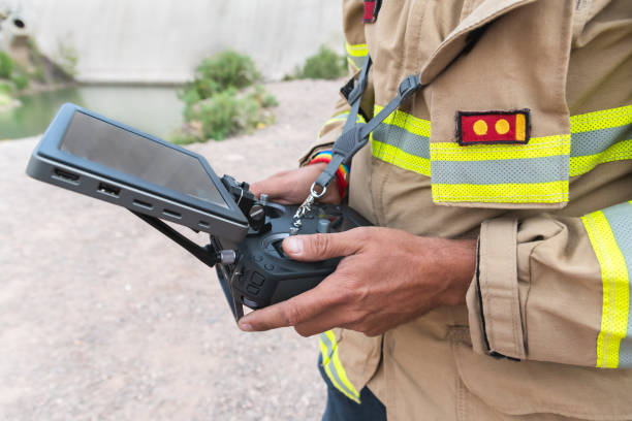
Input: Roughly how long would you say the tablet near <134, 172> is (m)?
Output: 0.140
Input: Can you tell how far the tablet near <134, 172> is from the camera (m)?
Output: 0.404
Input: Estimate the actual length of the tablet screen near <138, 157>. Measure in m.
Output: 0.117
